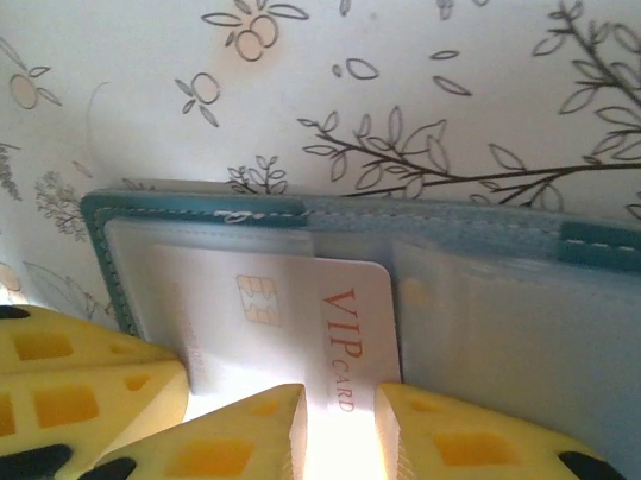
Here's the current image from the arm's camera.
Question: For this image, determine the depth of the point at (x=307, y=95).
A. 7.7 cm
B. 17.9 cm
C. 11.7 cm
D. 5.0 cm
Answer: A

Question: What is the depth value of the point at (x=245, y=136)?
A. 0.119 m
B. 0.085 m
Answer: B

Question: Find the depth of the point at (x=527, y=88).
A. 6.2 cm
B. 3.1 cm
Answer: A

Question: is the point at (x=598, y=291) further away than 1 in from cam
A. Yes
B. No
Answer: A

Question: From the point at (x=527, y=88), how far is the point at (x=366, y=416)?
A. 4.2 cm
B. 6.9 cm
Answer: B

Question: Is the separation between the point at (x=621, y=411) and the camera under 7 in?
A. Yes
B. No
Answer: A

